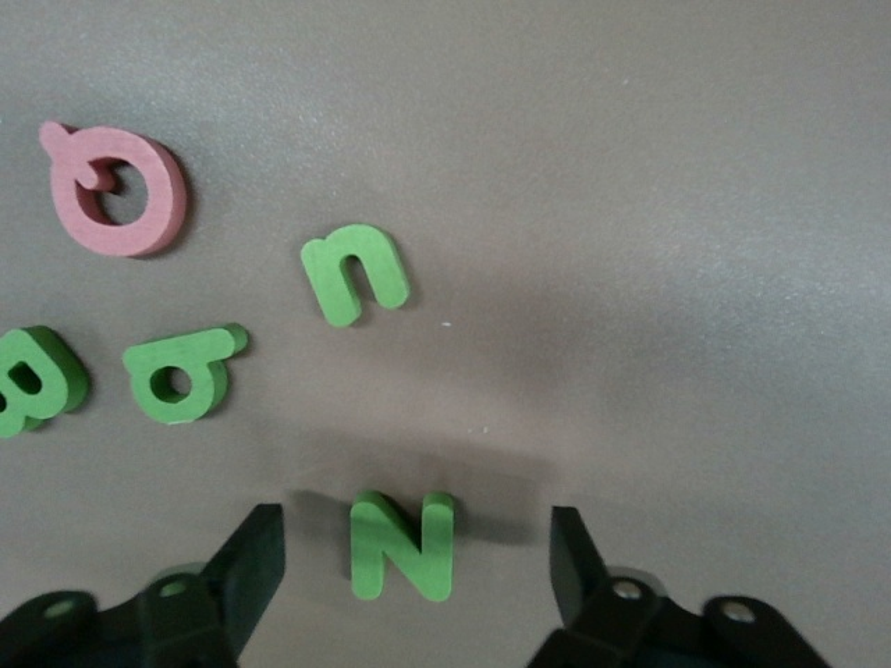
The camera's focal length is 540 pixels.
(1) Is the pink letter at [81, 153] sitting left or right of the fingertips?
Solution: The pink letter at [81, 153]? left.
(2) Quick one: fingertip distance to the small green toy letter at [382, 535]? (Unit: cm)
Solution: Looks like 1.3 centimetres.
